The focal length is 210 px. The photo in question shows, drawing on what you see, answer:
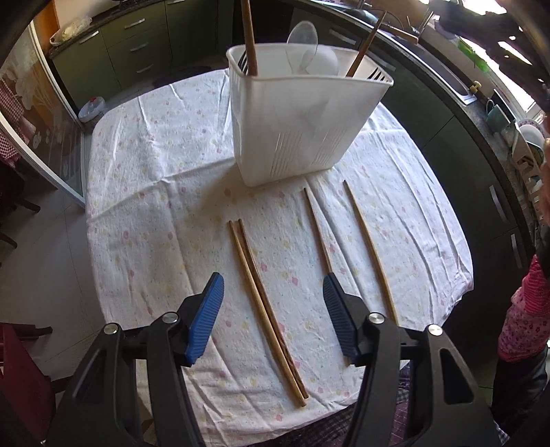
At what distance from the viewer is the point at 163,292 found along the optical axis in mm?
208

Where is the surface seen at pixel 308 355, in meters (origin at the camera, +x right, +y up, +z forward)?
(0.040, -0.148, 0.206)

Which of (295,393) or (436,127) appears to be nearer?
(295,393)

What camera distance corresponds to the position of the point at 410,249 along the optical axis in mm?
267

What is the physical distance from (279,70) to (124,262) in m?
0.272

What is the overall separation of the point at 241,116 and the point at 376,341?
168 mm

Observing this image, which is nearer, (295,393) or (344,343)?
(344,343)

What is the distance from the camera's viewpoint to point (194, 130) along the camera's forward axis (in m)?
0.284

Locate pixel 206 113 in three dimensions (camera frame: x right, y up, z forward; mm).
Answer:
(-109, 181, 298)

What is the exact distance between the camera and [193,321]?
76mm

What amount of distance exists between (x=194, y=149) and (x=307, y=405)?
1.207 feet

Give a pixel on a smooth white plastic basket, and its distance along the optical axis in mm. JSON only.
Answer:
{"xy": [295, 137], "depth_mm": 188}

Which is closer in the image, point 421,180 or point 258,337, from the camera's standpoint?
point 258,337

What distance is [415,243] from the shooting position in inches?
10.64

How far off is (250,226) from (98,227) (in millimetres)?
217

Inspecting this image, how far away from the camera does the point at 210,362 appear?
0.190m

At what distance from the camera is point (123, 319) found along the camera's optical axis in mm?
188

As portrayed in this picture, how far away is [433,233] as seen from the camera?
282 millimetres
